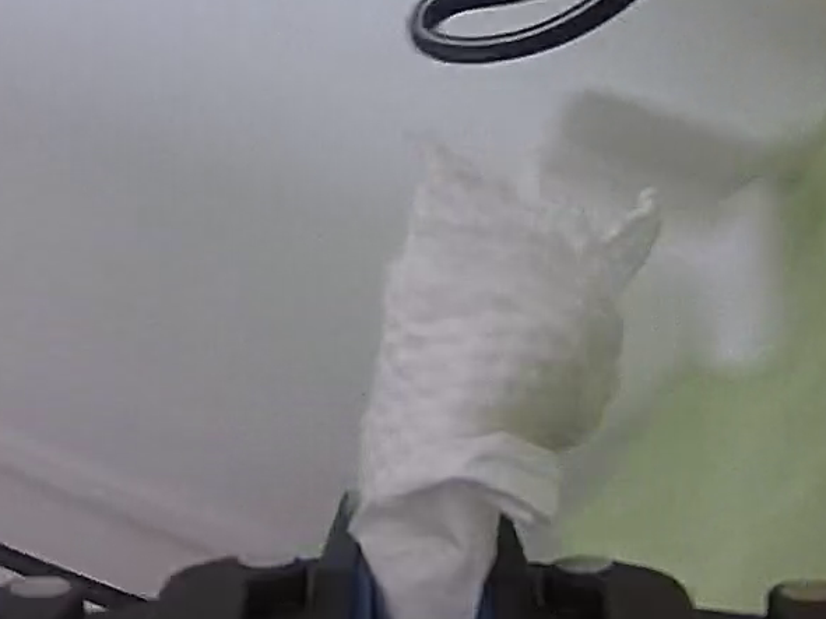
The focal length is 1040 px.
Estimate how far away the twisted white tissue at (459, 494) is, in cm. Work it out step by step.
Real size ≈ 2.2 cm
Edge pixels: (361, 468), (551, 520)
Size in pixels = √((551 − 361)² + (520 − 468)²) = 197 px
Distance from the camera = focal length × real size / size in pixels = 1040 × 2.2 / 197 = 11.6 cm
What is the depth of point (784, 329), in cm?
38.9
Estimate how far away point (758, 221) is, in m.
0.404
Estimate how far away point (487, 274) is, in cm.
12.9
